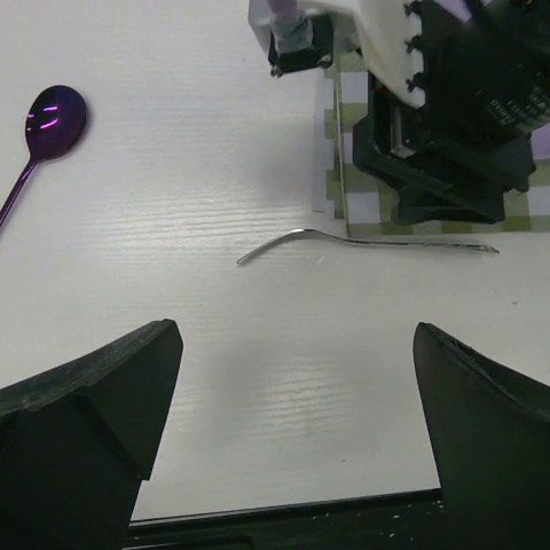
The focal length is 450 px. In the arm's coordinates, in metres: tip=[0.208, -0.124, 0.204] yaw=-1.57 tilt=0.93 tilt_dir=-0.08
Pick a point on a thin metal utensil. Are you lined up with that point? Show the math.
Thin metal utensil: at (299, 234)
Where the gripper would land if it went straight down: (277, 309)
Offset right in the image ~ 0.017 m
Offset up in the image ~ 0.058 m
Image right, in the arm's axes = (cos(yaw), sin(yaw)) = (cos(-1.57), sin(-1.57)) = (0.001, -1.000)
Image up, in the arm's axes = (-sin(yaw), cos(yaw)) = (1.000, 0.001)
Move = offset right * image right + offset up * image up = 0.017 * (0.001, -1.000) + 0.058 * (1.000, 0.001) = (0.058, -0.017) m
New position = tip + move = (0.208, -0.124) + (0.058, -0.017) = (0.266, -0.141) m
Length of the move = sqrt(0.058**2 + (-0.017)**2) = 0.060 m
Lined up (within 0.02 m)? 0.060 >= 0.02, so no
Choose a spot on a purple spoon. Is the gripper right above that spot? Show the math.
Purple spoon: at (57, 114)
Where the gripper would land if it went straight down: (277, 309)
Offset right in the image ~ -0.155 m
Offset up in the image ~ 0.135 m
Image right, in the arm's axes = (cos(yaw), sin(yaw)) = (cos(-1.57), sin(-1.57)) = (0.001, -1.000)
Image up, in the arm's axes = (-sin(yaw), cos(yaw)) = (1.000, 0.001)
Move = offset right * image right + offset up * image up = -0.155 * (0.001, -1.000) + 0.135 * (1.000, 0.001) = (0.135, 0.155) m
New position = tip + move = (0.208, -0.124) + (0.135, 0.155) = (0.343, 0.031) m
Length of the move = sqrt(0.135**2 + 0.155**2) = 0.206 m
Lined up (within 0.02 m)? 0.206 >= 0.02, so no
